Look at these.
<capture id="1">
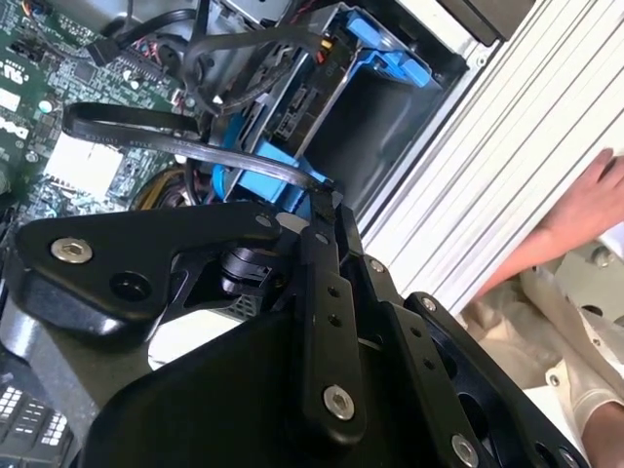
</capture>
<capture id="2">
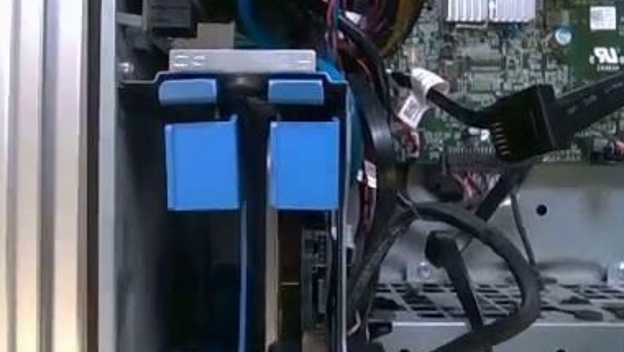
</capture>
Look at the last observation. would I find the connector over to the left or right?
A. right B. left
A. right
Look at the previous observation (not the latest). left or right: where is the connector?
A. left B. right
A. left
